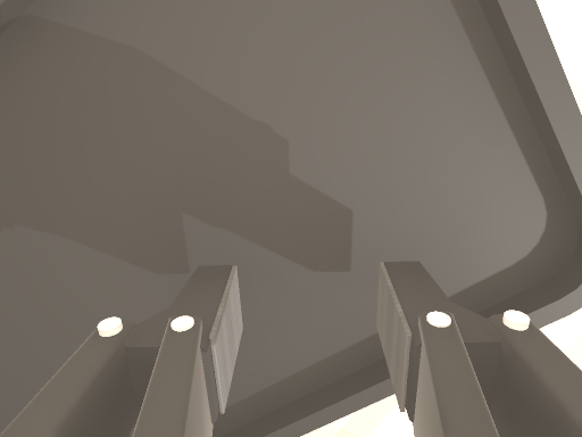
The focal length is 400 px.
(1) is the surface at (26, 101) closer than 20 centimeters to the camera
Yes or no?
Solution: yes
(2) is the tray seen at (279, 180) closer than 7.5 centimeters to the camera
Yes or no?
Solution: no
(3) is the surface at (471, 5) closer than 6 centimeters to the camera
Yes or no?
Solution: no
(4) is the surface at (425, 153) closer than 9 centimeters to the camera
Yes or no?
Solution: no
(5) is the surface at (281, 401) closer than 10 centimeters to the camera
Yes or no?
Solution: no
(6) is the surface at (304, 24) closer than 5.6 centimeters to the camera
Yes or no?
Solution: no
